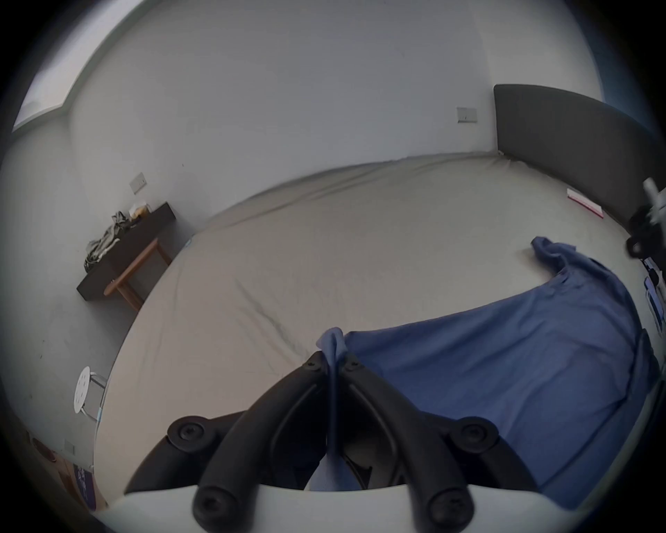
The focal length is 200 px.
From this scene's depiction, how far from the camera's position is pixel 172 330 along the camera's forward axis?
1.245ft

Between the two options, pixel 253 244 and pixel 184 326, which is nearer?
pixel 184 326

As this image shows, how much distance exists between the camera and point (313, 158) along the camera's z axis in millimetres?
974

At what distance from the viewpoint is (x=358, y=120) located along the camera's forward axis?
0.852m

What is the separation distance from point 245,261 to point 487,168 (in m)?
1.102

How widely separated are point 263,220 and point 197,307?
42.4cm

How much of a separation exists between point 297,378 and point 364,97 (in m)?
1.178

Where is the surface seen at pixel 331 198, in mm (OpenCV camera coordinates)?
(-6, -258, 712)

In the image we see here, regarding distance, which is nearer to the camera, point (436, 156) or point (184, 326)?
point (184, 326)

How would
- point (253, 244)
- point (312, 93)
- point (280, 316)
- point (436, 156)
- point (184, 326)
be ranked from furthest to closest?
1. point (436, 156)
2. point (312, 93)
3. point (253, 244)
4. point (184, 326)
5. point (280, 316)

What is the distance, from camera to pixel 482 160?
780 mm

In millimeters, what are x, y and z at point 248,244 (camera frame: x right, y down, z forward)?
(-274, -73, 599)

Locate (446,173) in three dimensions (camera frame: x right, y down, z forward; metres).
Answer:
(0.483, -0.401, 0.690)

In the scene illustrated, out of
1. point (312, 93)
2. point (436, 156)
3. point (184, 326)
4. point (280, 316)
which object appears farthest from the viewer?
point (436, 156)

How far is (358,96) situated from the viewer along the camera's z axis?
2.520 feet

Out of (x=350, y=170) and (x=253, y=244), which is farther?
(x=350, y=170)

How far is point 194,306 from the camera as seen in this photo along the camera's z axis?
1.406 feet

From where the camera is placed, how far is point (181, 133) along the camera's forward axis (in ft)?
2.420

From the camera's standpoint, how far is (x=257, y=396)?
9.16 inches

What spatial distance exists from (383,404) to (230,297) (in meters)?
0.440

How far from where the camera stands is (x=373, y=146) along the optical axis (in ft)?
3.113

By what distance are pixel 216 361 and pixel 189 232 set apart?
1248 millimetres

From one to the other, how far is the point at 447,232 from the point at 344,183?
0.543 meters
